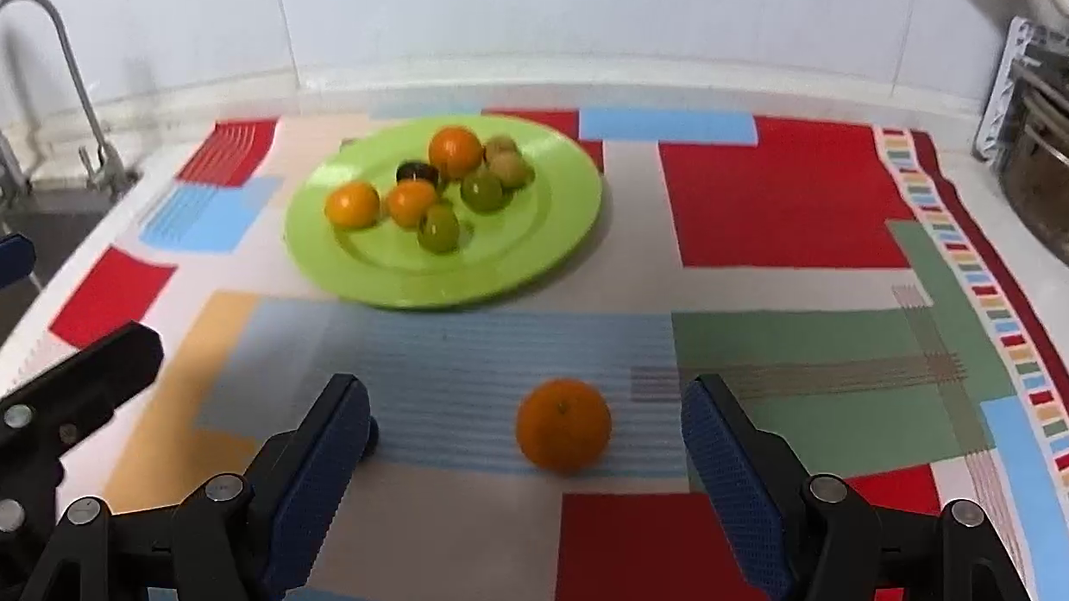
Query: How far away does the lime green plate sit from the point where this was shot? A rough figure will do.
Result: 13 in
Query: Which one is farther, camera-wise: the orange at pixel 562,427 or the green fruit at pixel 481,189?
Result: the green fruit
Query: Tell me if the orange at pixel 562,427 would slide into a 3 in opening without touching the sides. True or false?
Result: true
